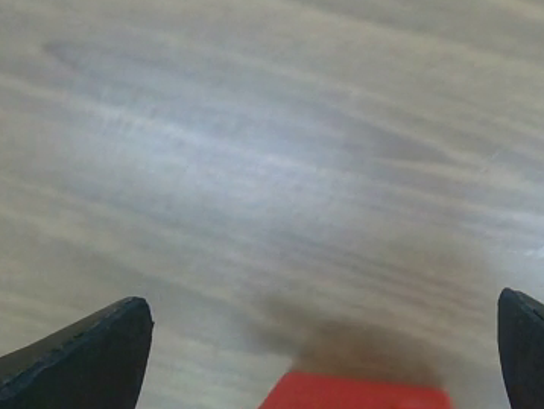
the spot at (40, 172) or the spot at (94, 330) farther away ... the spot at (40, 172)
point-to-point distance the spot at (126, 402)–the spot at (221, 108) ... 11.7 centimeters
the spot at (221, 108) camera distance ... 22.3 centimeters
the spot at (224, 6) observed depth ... 22.4 centimeters
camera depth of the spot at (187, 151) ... 22.5 centimeters
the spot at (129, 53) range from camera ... 23.0 centimeters
